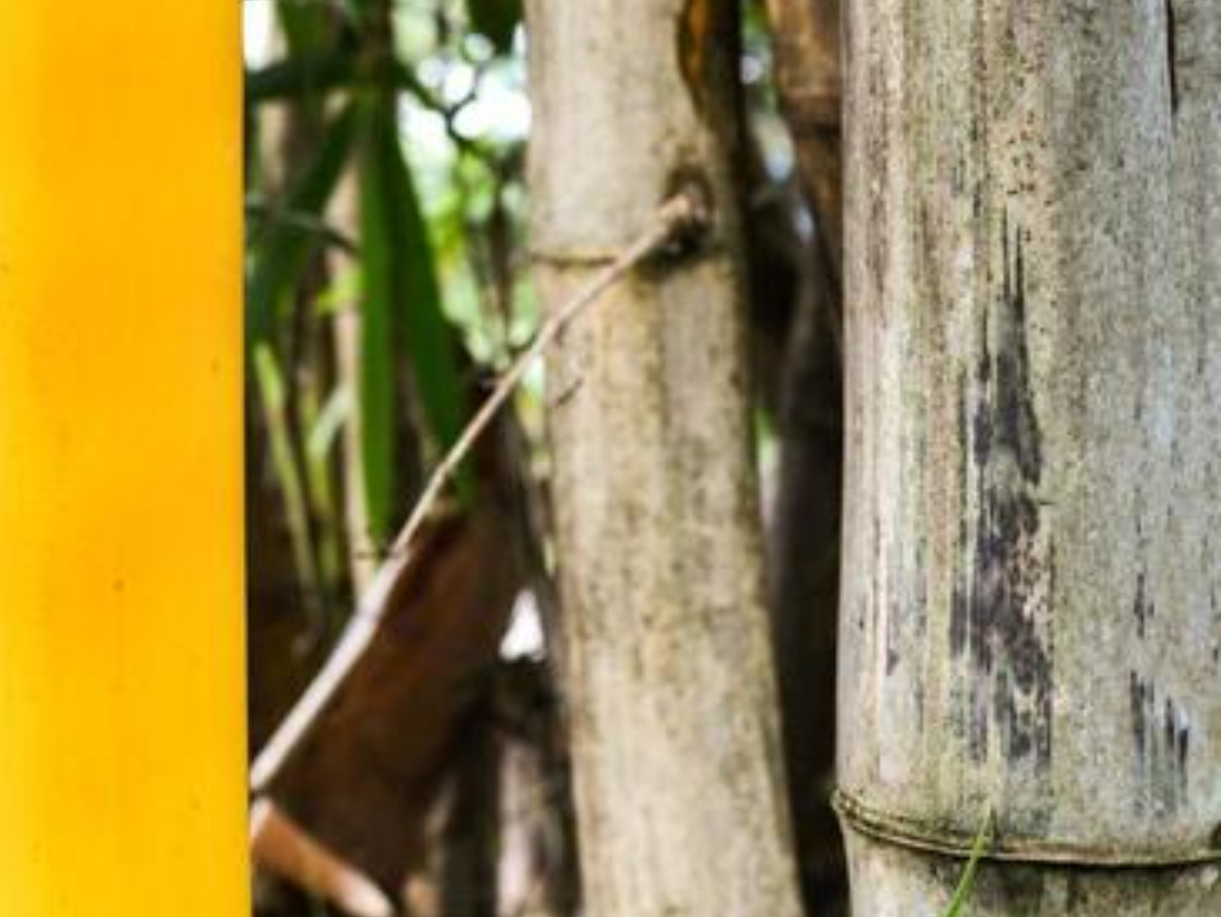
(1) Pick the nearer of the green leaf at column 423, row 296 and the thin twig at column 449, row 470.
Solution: the thin twig
